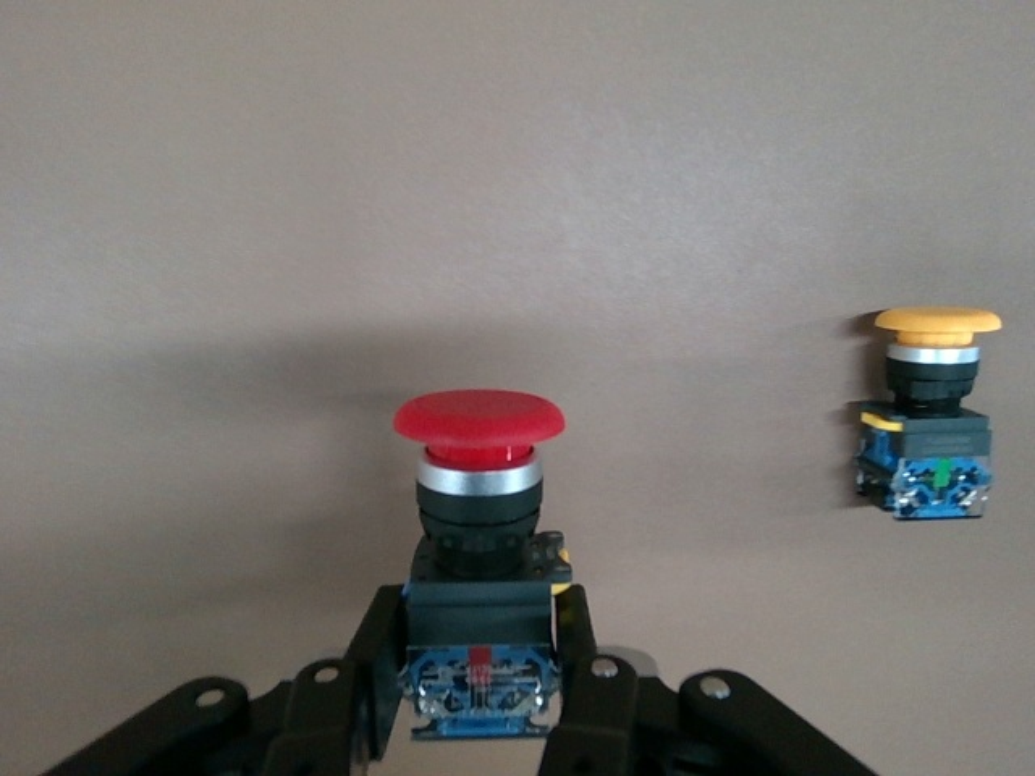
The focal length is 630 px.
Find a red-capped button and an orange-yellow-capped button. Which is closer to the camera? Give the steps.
Red-capped button: pixel (473, 429), depth ~ 12.9 cm
Orange-yellow-capped button: pixel (925, 327), depth ~ 21.9 cm
Compare the depths: 12.9 < 21.9
Closer to the camera: red-capped button
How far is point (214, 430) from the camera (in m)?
0.25
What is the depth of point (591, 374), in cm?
24.7
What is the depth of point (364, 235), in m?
0.24
